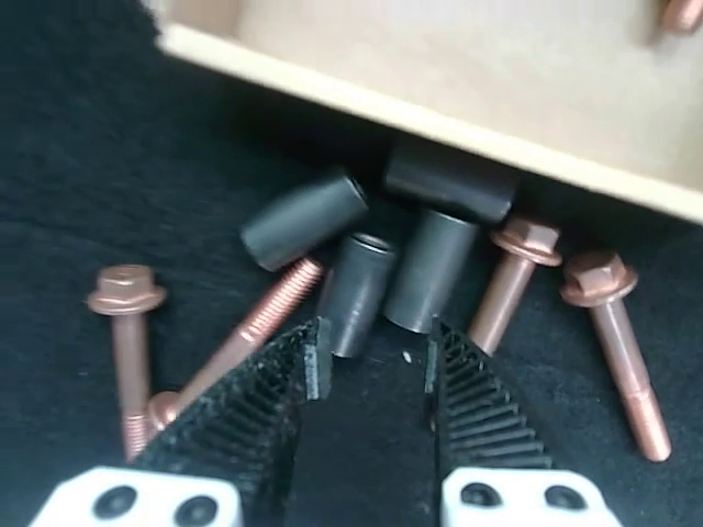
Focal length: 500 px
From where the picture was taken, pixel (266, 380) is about 4.2 in away.
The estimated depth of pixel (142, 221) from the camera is 6.6 in.
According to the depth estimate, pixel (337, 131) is 6.2 in from the camera.
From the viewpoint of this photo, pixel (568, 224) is 6.2 in away.
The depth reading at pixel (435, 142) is 5.6 in.
